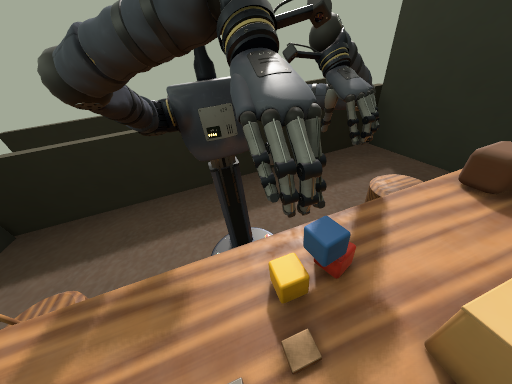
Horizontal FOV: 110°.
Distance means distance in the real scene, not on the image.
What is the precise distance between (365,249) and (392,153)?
311.8 centimetres

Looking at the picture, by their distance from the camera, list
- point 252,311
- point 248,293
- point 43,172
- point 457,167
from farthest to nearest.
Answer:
point 457,167 → point 43,172 → point 248,293 → point 252,311

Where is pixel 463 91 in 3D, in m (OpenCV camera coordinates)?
(2.224, -1.077, 1.930)

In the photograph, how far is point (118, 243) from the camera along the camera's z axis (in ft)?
6.181

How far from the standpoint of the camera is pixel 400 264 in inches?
14.85

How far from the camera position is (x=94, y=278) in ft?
5.128

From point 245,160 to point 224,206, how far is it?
1685mm

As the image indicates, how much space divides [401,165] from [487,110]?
2.862 feet

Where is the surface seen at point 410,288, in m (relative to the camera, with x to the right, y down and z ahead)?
(0.290, 0.181, 0.337)

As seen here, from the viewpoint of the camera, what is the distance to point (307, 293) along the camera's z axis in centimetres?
35.2

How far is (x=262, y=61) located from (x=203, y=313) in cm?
41.0

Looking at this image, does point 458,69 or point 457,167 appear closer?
point 458,69

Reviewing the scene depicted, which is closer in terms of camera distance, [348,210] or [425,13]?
[348,210]

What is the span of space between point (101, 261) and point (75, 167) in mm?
1156

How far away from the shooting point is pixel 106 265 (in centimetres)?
166.4

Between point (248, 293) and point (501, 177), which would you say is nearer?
point (248, 293)

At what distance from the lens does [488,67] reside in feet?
5.673

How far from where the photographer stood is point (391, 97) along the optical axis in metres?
2.636

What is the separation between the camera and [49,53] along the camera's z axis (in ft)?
0.891

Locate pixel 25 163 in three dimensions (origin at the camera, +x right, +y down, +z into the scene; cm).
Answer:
(-241.9, -29.9, 189.0)

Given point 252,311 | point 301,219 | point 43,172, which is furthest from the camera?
point 43,172

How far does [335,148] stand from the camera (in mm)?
3105

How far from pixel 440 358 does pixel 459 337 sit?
0.063 metres
